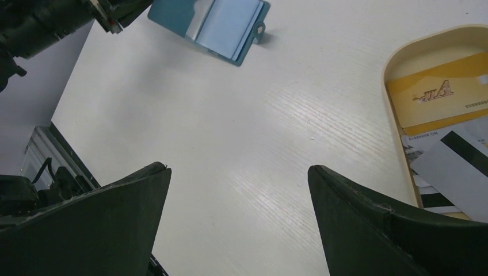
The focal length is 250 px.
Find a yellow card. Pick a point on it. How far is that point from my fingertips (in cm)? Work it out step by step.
Where the fingertips would meet: pixel (237, 167), depth ~ 14.9 cm
Yellow card: pixel (441, 93), depth ~ 24.4 cm
Forward = object depth - fingertip depth = 24.4 - 14.9 = 9.5 cm
Right of the fingertips ~ 20.1 cm
Down from the fingertips ~ -6.2 cm
Straight-line distance = sqrt(forward**2 + right**2 + down**2) = sqrt(9.5**2 + 20.1**2 + (-6.2)**2) = 23.1 cm
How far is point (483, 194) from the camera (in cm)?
21.8
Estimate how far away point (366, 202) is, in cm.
8.4
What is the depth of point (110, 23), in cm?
33.6
